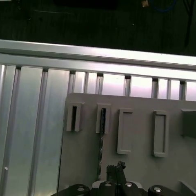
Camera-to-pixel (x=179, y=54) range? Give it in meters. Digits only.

1.045

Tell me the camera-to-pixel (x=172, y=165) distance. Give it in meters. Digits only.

0.213

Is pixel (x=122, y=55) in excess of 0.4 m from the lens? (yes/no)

no

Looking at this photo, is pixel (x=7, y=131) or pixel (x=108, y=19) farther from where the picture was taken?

pixel (x=108, y=19)

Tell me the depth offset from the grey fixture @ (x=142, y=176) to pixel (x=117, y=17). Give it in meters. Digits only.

0.854

